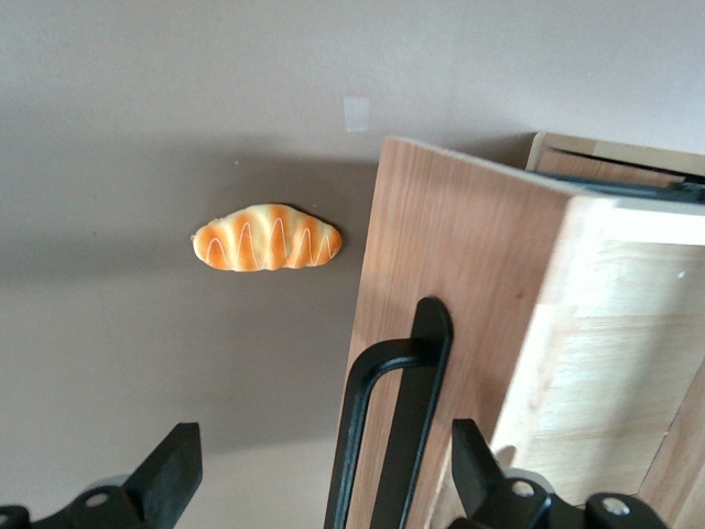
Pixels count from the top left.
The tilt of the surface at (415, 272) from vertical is 0 deg.
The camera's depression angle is 63 deg.
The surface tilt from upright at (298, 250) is 82 deg.
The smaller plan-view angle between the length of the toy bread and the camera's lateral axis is 5 deg.
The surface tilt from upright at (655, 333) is 89 deg.
